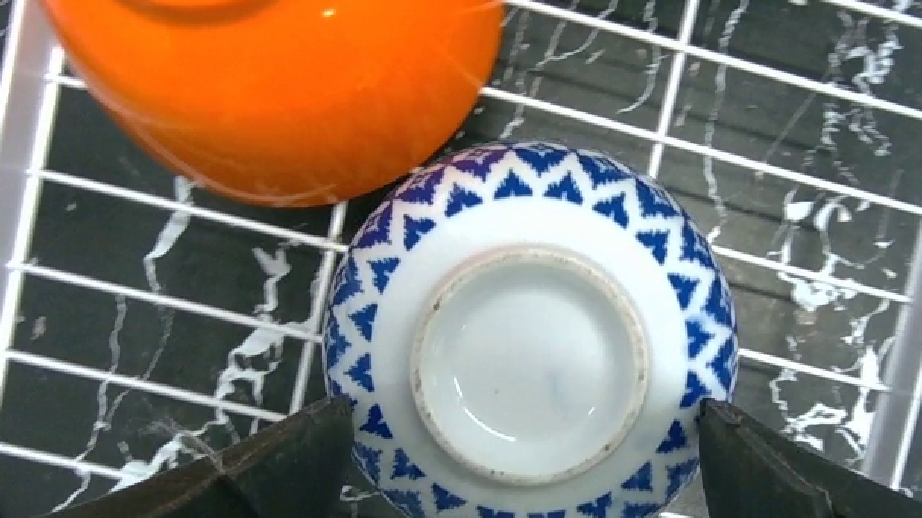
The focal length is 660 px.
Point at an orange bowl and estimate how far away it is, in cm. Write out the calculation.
Pixel: (287, 79)
Edge pixels: (87, 86), (482, 86)
Size in pixels = 482 - 87 = 395 px
True size ≈ 9.2 cm
Depth = focal length · true size / size in pixels = 660 · 9.2 / 395 = 15.4 cm
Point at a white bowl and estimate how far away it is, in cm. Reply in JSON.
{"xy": [529, 342], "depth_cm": 14.1}
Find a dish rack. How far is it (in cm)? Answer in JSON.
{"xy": [37, 195], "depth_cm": 22.5}
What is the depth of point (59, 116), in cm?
22.3
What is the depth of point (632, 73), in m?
0.229
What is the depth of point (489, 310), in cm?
14.0
